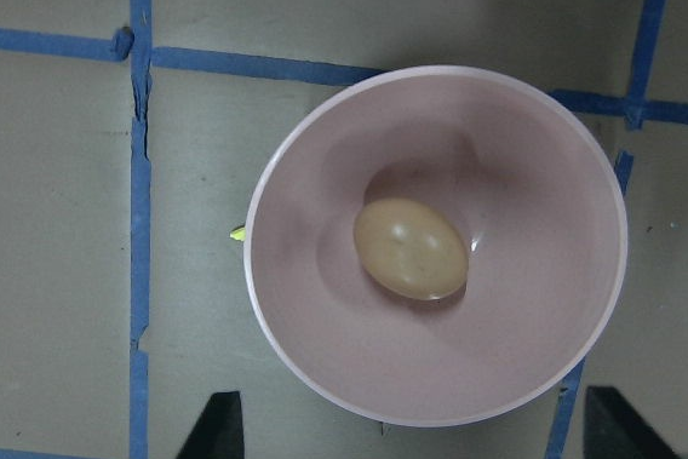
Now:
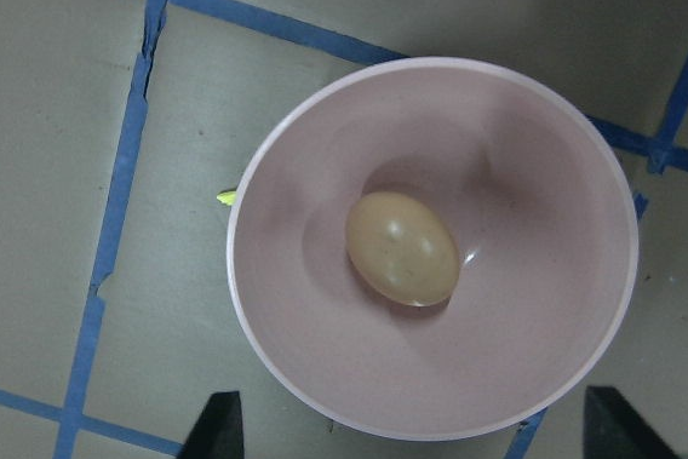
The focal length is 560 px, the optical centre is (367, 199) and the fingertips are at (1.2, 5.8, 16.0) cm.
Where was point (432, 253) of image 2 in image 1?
[438, 246]
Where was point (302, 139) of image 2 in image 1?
[296, 166]
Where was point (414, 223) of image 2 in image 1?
[416, 222]
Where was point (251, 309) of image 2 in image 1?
[280, 332]
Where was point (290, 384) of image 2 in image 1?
[330, 395]
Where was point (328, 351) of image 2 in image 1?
[360, 358]
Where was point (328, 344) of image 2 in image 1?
[359, 351]
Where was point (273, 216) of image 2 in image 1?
[283, 242]
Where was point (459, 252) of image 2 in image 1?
[464, 241]
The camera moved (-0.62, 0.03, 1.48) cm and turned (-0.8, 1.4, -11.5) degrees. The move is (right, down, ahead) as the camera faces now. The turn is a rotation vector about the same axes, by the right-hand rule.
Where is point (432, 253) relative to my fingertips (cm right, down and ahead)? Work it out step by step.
In image 1: (438, 246)
Lens distortion: small
Corrected for the turn = (438, 246) rotated by (0.8, -1.4, 11.5) degrees = (414, 250)
Disparity in x = 414 - 432 = -18 px
Pixels from centre = 414 - 367 = 47 px
Depth = (focal length * move right - pixels from centre * move ahead) / disparity = (560 * (-0.62) - 47 * 1.48) / (-18) = (-347.2 - 69.56) / (-18) = -416.76 / (-18) = 23.2 cm
Right of the camera = (x - centre x) * depth / focal length = (432 - 367) * 23.2 / 560 = 2.7 cm
Down from the camera = (y - centre y) * depth / focal length = (253 - 199) * 23.2 / 560 = 2.2 cm
Offset = (right, down, depth) - fingertips = (2.7, 2.2, 23.2) - (1.2, 5.8, 16.0) = (1.5, -3.6, 7.2) cm
Between the fingers? no
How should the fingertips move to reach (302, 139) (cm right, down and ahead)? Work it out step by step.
In image 1: (296, 166)
Lens distortion: small
Corrected for the turn = (296, 166) rotated by (0.8, -1.4, 11.5) degrees = (291, 143)
Disparity in x = 291 - 302 = -11 px
Pixels from centre = 291 - 367 = -76 px
Depth = (focal length * move right - pixels from centre * move ahead) / disparity = (560 * (-0.62) - (-76) * 1.48) / (-11) = (-347.2 - (-112.48)) / (-11) = -234.72 / (-11) = 21.3 cm
Right of the camera = (x - centre x) * depth / focal length = (302 - 367) * 21.3 / 560 = -2.5 cm
Down from the camera = (y - centre y) * depth / focal length = (139 - 199) * 21.3 / 560 = -2.3 cm
Offset = (right, down, depth) - fingertips = (-2.5, -2.3, 21.3) - (1.2, 5.8, 16.0) = (-3.7, -8.1, 5.3) cm
Between the fingers? no
